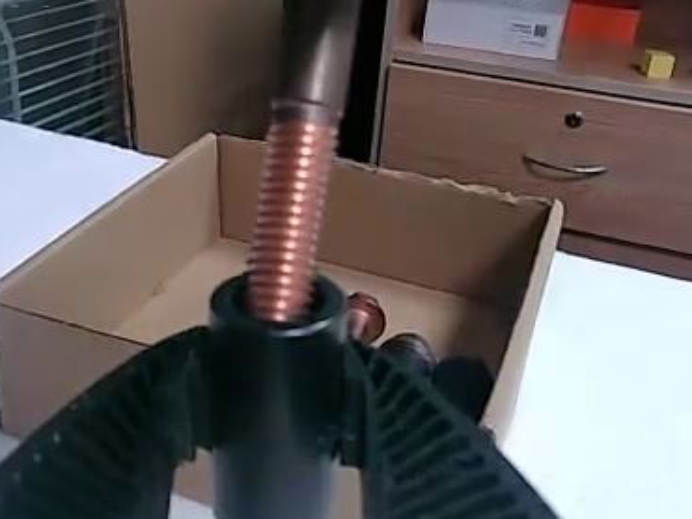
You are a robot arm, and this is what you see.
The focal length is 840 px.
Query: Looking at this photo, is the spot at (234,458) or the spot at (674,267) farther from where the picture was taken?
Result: Farther: the spot at (674,267)
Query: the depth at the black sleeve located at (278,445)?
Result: Somewhere near 12.1 cm.
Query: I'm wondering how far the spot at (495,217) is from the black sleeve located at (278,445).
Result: I get 23.1 cm.
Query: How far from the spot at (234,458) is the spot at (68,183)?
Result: It comes to 33.4 cm.
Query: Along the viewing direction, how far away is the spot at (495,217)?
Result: Maybe 33.8 cm.
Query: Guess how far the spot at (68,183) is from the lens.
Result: The spot at (68,183) sits about 42.6 cm away.
